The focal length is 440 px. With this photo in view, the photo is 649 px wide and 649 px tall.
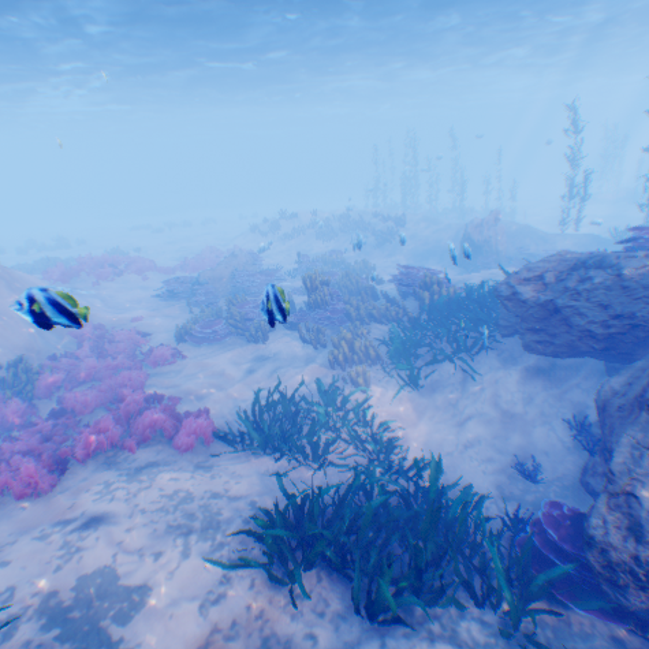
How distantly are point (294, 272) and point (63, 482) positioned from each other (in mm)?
16436

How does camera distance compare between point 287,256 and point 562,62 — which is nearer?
point 287,256

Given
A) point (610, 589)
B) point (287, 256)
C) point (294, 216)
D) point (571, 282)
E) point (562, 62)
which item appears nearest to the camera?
point (610, 589)

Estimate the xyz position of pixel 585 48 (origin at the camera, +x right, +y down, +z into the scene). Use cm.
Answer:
(2050, -2187, 3561)

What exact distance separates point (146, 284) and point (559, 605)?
21.0 meters

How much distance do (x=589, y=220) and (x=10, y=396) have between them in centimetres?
3861

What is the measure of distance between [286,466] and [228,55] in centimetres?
2836

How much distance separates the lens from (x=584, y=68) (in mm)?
45513

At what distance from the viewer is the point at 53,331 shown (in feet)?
47.8

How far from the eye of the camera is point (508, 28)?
27.5 m

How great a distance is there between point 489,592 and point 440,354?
662 cm

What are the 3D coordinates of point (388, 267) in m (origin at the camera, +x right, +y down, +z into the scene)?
(3.45, -3.18, 24.32)

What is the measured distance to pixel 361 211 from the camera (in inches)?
1248

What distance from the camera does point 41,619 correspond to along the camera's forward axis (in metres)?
5.31

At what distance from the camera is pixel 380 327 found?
14.0 m

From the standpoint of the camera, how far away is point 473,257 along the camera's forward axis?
22.1m

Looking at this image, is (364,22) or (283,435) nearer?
(283,435)

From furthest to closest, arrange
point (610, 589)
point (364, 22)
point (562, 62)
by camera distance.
point (562, 62) → point (364, 22) → point (610, 589)

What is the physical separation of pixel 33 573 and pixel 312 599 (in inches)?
154

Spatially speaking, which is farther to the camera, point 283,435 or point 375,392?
point 375,392

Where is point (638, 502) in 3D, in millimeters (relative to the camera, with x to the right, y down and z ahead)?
(3877, 2201, 5754)

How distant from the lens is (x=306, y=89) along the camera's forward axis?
43.5m

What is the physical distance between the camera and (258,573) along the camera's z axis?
6.19m
